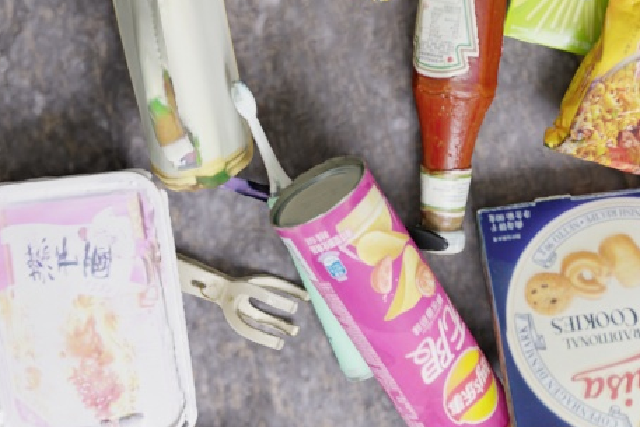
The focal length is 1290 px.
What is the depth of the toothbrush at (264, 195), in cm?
85.0
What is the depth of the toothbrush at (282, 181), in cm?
83.5
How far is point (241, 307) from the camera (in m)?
0.843
